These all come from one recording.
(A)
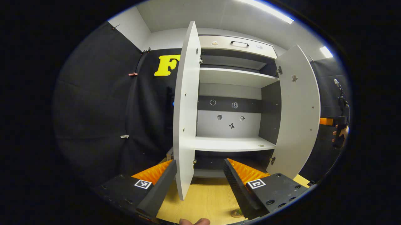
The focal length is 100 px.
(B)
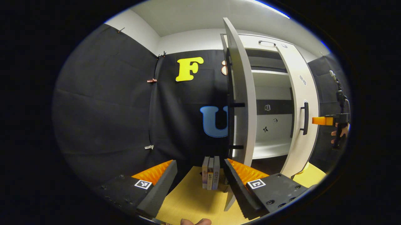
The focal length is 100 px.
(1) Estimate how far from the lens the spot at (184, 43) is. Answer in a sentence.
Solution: The spot at (184, 43) sits 97.5cm from the camera.
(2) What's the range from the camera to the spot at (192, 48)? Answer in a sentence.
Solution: The camera is separated from the spot at (192, 48) by 94.9cm.
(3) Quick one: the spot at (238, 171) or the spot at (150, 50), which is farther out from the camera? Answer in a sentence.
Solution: Out of the spot at (150, 50) and the spot at (238, 171), the one further from the camera is the spot at (150, 50).
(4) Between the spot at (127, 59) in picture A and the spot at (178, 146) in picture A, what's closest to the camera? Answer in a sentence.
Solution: Looking at the spot at (127, 59) in picture A and the spot at (178, 146) in picture A, the camera sits closer to the spot at (178, 146) in picture A.
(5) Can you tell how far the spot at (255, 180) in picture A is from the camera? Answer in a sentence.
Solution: The depth of the spot at (255, 180) in picture A is 7.4cm.
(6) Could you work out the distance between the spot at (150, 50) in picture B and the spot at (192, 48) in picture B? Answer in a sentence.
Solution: A straight line from the spot at (150, 50) in picture B to the spot at (192, 48) in picture B would be 53.5cm long.
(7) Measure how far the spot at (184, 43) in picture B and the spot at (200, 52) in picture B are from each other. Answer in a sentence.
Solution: The spot at (200, 52) in picture B lies at a distance from the spot at (184, 43) in picture B of about 33.3cm.
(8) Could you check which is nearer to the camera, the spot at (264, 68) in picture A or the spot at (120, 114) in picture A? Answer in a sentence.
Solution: Of the spot at (264, 68) in picture A and the spot at (120, 114) in picture A, the camera is closer to the spot at (264, 68) in picture A.
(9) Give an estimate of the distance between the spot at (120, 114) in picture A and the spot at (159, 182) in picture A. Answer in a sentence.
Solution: A straight line from the spot at (120, 114) in picture A to the spot at (159, 182) in picture A would be 88.7cm long.
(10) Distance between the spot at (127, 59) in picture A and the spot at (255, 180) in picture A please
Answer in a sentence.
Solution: The segment joining the spot at (127, 59) in picture A and the spot at (255, 180) in picture A has a length of 119.5cm.
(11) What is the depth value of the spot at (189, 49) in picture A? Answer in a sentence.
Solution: Seen from the camera, the spot at (189, 49) in picture A lies at a depth of 22.4cm.
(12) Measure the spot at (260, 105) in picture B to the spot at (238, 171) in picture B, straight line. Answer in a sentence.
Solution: In the real scene, the spot at (260, 105) in picture B and the spot at (238, 171) in picture B are separated by 69.4cm, point to point.
